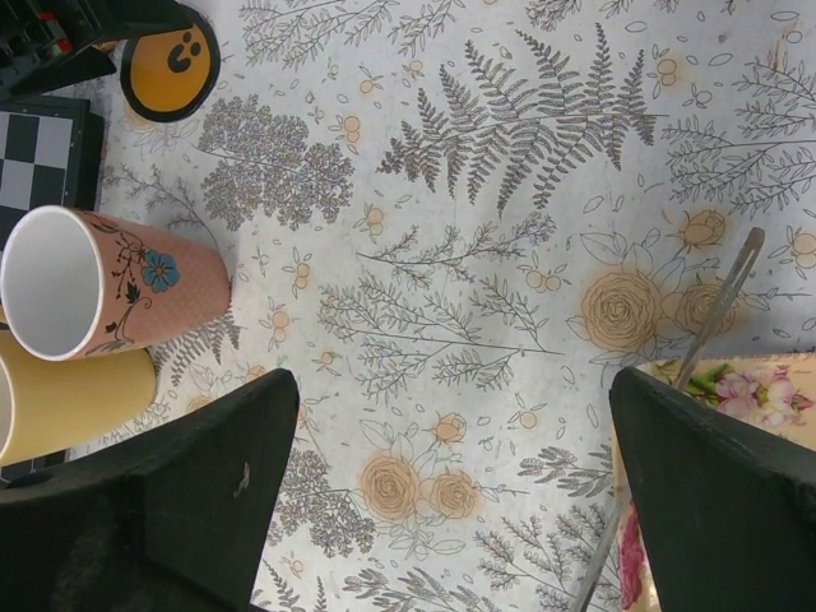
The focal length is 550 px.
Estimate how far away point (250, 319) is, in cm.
36.9
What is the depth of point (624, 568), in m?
0.27
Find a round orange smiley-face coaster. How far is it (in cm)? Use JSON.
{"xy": [171, 60], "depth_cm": 38.9}
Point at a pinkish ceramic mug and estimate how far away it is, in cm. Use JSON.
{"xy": [111, 286], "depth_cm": 27.8}
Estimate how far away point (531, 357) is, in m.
0.30
